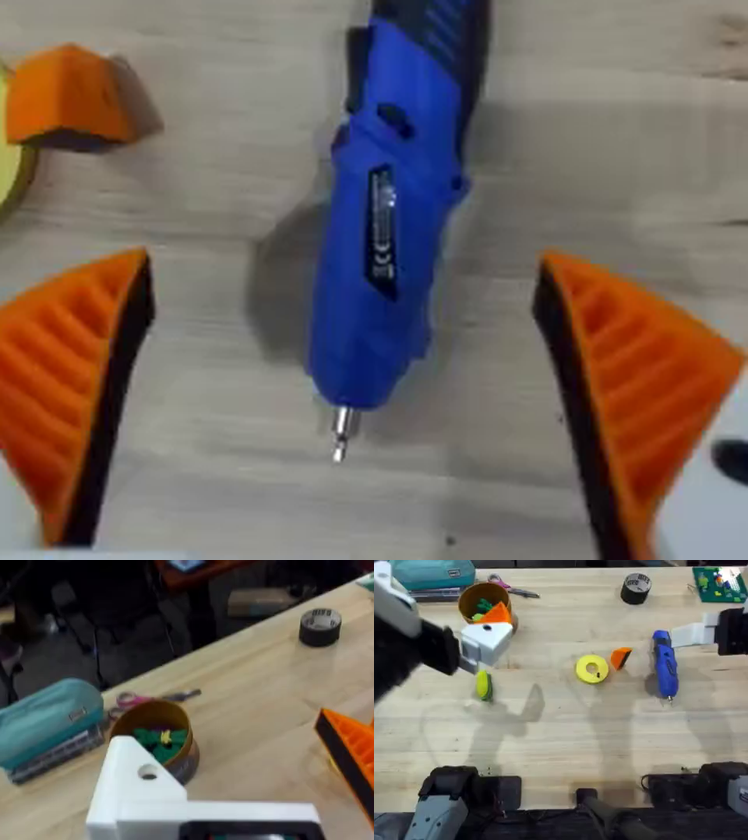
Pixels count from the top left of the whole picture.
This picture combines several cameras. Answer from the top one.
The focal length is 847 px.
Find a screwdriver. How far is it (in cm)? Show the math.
Location: (392, 168)
Edges: (331, 164), (467, 183)
Size in the image = √((467 - 331)² + (183 - 164)²) = 137 px
True size ≈ 5.4 cm
Distance from the camera = focal length × true size / size in the image = 847 × 5.4 / 137 = 33.4 cm
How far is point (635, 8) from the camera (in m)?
0.357
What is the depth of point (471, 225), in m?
0.365
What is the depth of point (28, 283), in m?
0.379
